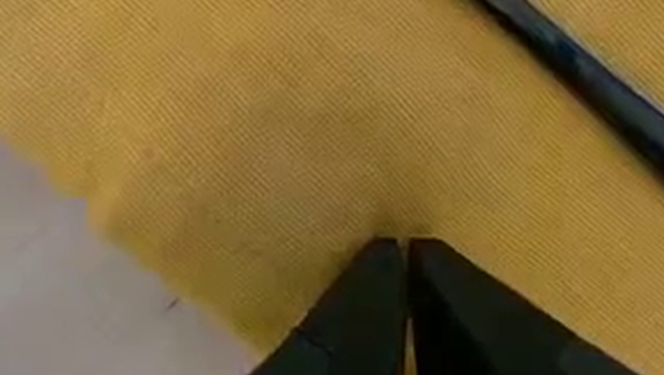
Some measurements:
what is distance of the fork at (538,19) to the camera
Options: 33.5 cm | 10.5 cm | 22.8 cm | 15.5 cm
10.5 cm

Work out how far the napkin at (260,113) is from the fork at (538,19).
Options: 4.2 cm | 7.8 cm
4.2 cm

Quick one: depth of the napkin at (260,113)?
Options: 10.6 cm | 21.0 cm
10.6 cm

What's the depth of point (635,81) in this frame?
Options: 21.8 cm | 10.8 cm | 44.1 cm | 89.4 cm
10.8 cm

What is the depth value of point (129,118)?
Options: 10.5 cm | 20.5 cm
10.5 cm

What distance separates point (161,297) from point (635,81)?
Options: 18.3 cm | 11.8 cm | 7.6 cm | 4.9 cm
7.6 cm

